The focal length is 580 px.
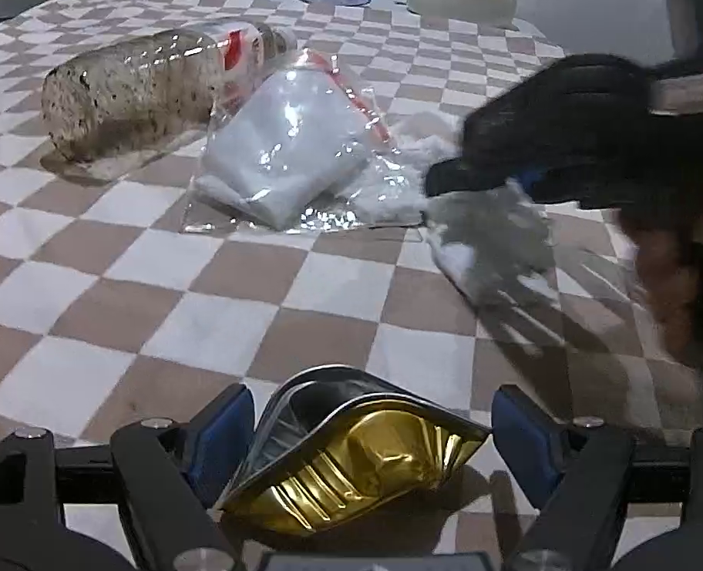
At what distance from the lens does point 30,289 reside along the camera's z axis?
0.21 metres

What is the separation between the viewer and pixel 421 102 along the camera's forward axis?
1.477 feet

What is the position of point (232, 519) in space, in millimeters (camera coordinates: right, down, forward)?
(-31, 61, 139)

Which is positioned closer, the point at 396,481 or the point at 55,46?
the point at 396,481

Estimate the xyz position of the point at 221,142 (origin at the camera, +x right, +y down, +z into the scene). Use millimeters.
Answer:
(-69, -74, 291)

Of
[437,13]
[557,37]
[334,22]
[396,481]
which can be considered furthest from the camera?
[557,37]

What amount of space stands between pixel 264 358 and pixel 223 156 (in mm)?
129

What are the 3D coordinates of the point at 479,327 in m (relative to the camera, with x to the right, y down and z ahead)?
(0.052, 0.017, 0.228)

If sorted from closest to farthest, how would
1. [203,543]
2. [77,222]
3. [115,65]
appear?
1. [203,543]
2. [77,222]
3. [115,65]

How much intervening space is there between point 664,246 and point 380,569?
153 millimetres

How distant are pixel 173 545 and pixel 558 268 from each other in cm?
24.3

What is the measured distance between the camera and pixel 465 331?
0.23 meters

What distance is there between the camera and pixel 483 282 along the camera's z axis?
24.7 centimetres

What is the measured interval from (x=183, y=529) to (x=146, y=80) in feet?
0.96

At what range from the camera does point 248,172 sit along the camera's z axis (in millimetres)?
274

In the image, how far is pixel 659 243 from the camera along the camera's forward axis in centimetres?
16.9

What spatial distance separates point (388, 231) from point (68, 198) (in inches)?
6.55

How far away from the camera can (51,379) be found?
0.576ft

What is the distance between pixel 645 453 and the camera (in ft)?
0.30

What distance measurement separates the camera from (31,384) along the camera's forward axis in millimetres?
172

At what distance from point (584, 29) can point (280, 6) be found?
61.1cm

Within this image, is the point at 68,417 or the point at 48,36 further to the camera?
the point at 48,36
